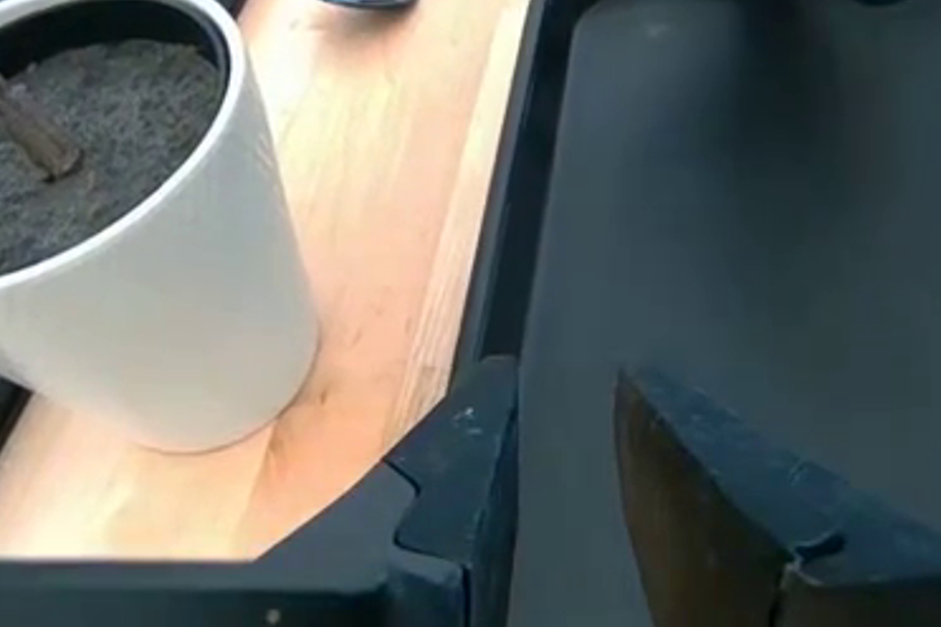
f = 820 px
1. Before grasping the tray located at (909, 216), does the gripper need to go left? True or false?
false
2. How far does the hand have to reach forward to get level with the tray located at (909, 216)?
approximately 228 millimetres
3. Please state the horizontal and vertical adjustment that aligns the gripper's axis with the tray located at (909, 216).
right 161 millimetres, then down 41 millimetres
